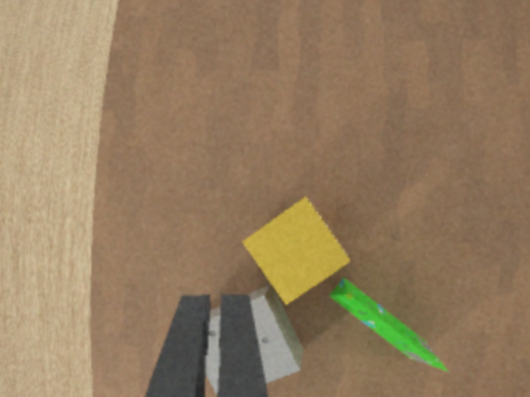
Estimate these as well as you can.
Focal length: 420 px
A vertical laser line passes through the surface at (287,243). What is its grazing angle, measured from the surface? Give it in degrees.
90°
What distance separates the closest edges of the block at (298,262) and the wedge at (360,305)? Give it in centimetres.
1.6 cm
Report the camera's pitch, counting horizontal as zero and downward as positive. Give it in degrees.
82°
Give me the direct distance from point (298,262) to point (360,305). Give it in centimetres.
5.4 cm
